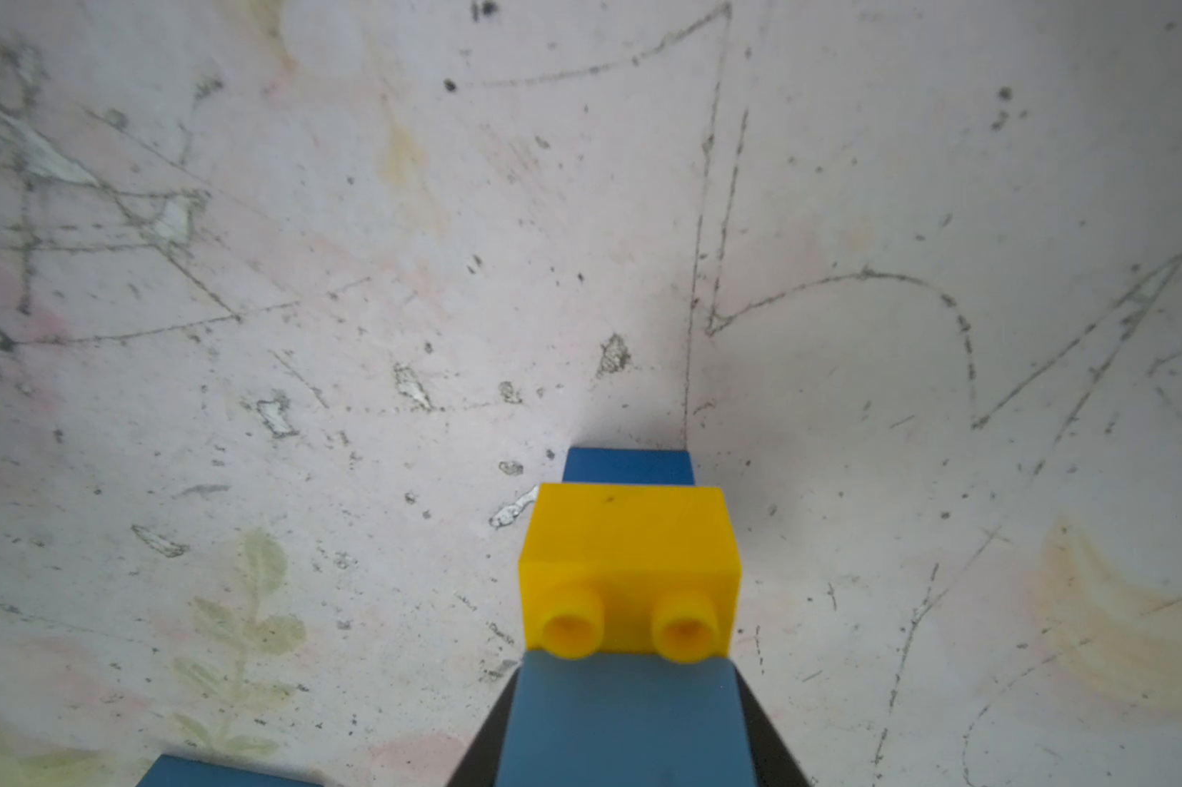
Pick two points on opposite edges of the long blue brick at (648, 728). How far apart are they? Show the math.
Real size ≈ 3.2 cm
Endpoints: (508, 723), (746, 733)
Size in the image = √((746 - 508)² + (733 - 723)²) = 238 px
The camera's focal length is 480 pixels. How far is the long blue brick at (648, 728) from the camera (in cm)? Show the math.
Depth = focal length × real size / size in the image = 480 × 3.2 / 238 = 6.5 cm
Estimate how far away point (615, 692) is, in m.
0.069
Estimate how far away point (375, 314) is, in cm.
11.2
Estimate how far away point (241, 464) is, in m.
0.131
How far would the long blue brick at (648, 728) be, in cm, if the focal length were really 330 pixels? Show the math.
Depth = focal length × real size / size in the image = 330 × 3.2 / 238 = 4.4 cm
